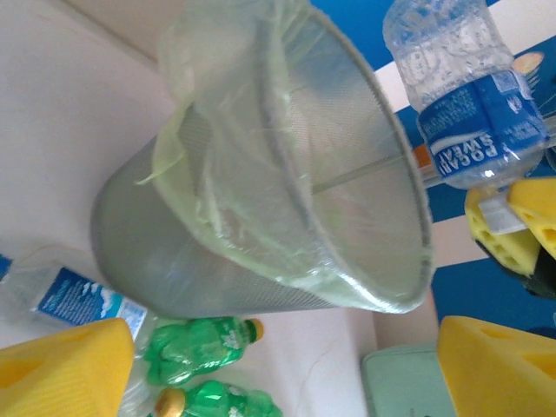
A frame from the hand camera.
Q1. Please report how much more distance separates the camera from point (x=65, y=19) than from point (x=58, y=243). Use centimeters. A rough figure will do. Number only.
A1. 8

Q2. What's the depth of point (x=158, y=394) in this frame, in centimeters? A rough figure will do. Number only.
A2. 35

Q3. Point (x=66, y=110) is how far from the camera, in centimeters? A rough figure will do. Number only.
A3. 39

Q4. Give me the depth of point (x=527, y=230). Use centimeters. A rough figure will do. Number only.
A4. 21

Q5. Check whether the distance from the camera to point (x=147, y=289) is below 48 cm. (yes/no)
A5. yes

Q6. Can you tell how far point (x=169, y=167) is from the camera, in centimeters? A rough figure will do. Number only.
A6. 25

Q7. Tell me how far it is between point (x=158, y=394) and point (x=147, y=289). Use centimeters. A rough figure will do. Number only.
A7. 11

